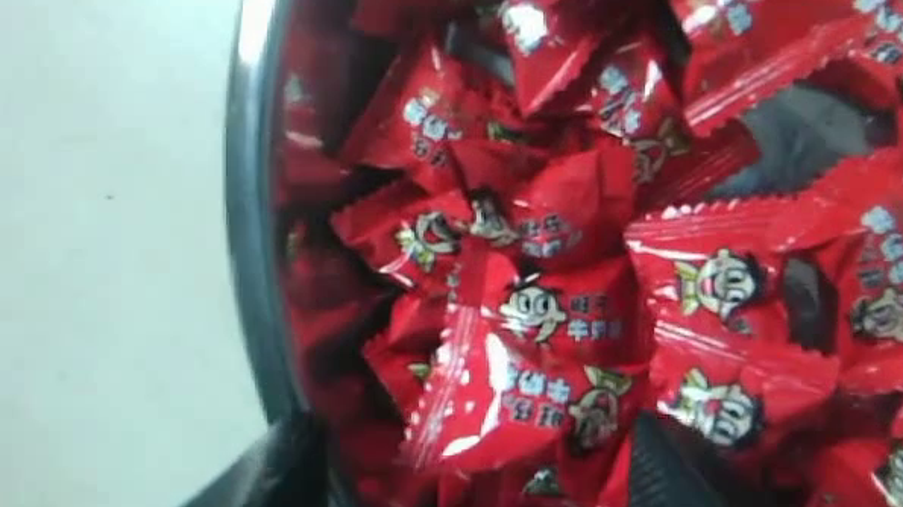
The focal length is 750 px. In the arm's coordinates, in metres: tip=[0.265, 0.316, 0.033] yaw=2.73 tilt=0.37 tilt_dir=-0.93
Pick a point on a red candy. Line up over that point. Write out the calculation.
Red candy: pixel (733, 8)
Going straight down, the gripper lands at: (502, 433)
Error right in the picture ≈ 0.033 m
Error up in the picture ≈ 0.073 m
Picture right, in the arm's axes = (cos(yaw), sin(yaw)) = (cos(2.73), sin(2.73)) = (-0.916, 0.400)
Picture up, in the arm's axes = (-sin(yaw), cos(yaw)) = (-0.400, -0.916)
Move = error right × picture right + error up × picture up = 0.033 × (-0.916, 0.400) + 0.073 × (-0.400, -0.916) = (-0.059, -0.054) m
Target = tip + move = (0.265, 0.316) + (-0.059, -0.054) = (0.206, 0.262) m
Length of the move = √((-0.059)² + (-0.054)²) = 0.080 m
Lined up to begin with (within 0.02 m)? 0.080 ≥ 0.02, so no
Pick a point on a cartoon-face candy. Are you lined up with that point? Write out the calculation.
Cartoon-face candy: pixel (531, 308)
Going straight down, the gripper lands at: (502, 433)
Error right in the picture ≈ 0.002 m
Error up in the picture ≈ 0.020 m
Picture right, in the arm's axes = (cos(yaw), sin(yaw)) = (cos(2.73), sin(2.73)) = (-0.916, 0.400)
Picture up, in the arm's axes = (-sin(yaw), cos(yaw)) = (-0.400, -0.916)
Move = error right × picture right + error up × picture up = 0.002 × (-0.916, 0.400) + 0.020 × (-0.400, -0.916) = (-0.010, -0.018) m
Target = tip + move = (0.265, 0.316) + (-0.010, -0.018) = (0.255, 0.298) m
Length of the move = √((-0.010)² + (-0.018)²) = 0.021 m
Lined up (within 0.02 m)? 0.021 ≥ 0.02, so no
